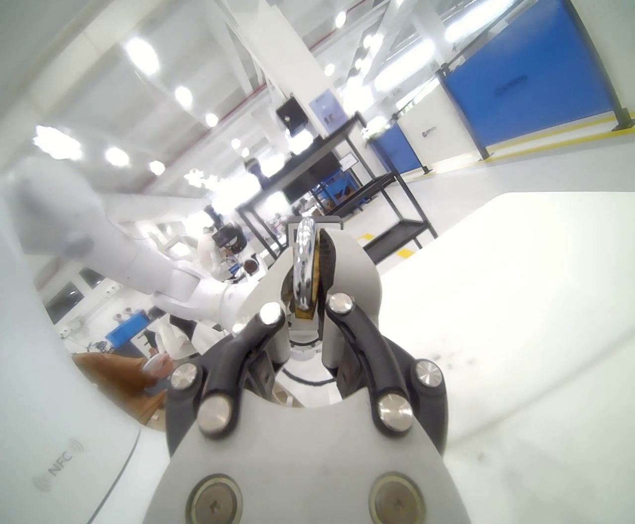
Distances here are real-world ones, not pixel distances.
**Can you estimate how far the spot at pixel 480,153 is from the spot at pixel 67,283?**
Approx. 7.32 meters

**Let me know the depth of the spot at pixel 354,37.**
Approx. 4.42 meters

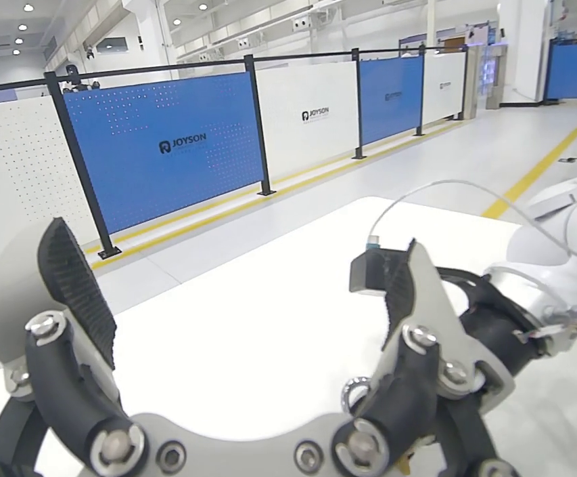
**Can you estimate how far the spot at pixel 354,179 is from the spot at pixel 467,434?**
Approx. 3.08 meters

**Let me know the depth of the spot at pixel 494,342.**
Approx. 0.26 meters

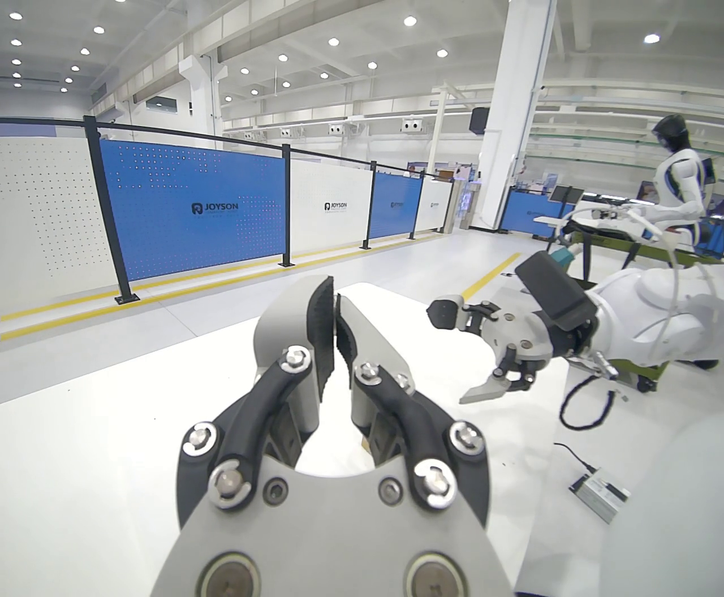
**Can you estimate how far the spot at pixel 380,185 is from the spot at pixel 529,337?**
Approx. 3.70 meters

**Let me know the depth of the spot at pixel 71,197.**
Approx. 1.45 meters

